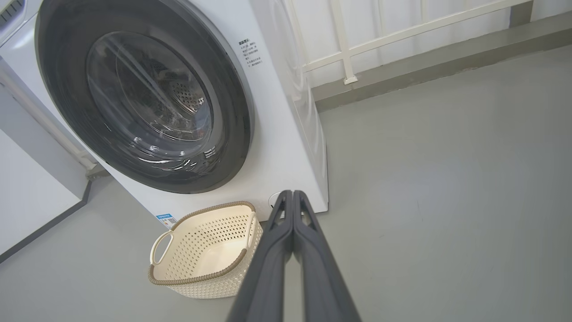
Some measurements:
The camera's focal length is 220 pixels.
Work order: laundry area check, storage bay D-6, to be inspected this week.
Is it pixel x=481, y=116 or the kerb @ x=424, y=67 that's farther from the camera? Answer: the kerb @ x=424, y=67
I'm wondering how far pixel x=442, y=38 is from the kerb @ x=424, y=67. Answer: about 8.6 in
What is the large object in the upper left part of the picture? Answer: It is a front-loading washing machine.
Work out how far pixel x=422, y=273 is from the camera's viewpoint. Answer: about 16.0 in
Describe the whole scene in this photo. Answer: A white front-loading washing machine with a dark round door stands on a smooth grey floor, with a cream laundry basket in front of it. Behind it, a pale railing runs along a low grey ledge. A dark gripper reaches in from the bottom of the picture.
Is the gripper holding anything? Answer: No, its fingers are closed together and don't appear to hold anything.
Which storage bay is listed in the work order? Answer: Bay D-6
